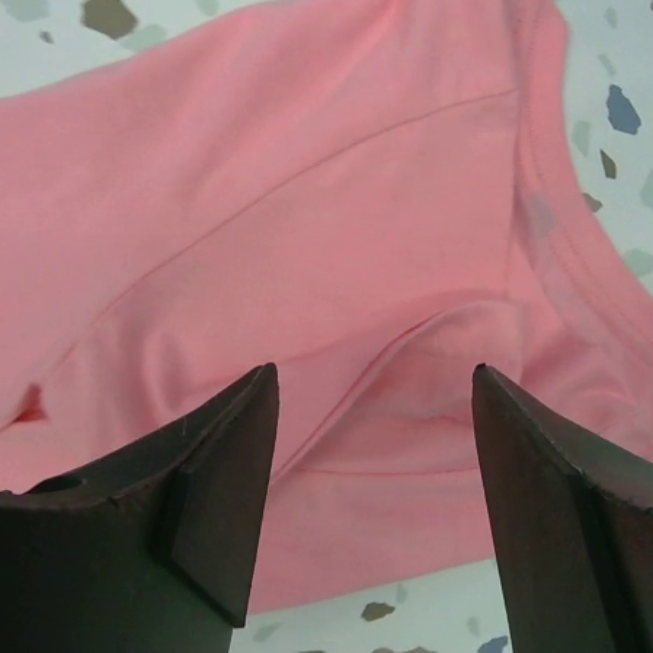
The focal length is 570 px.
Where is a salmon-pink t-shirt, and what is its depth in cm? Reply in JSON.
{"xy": [325, 186], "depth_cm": 22.6}
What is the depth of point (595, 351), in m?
0.226
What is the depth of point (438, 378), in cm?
22.1
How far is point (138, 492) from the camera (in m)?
0.071
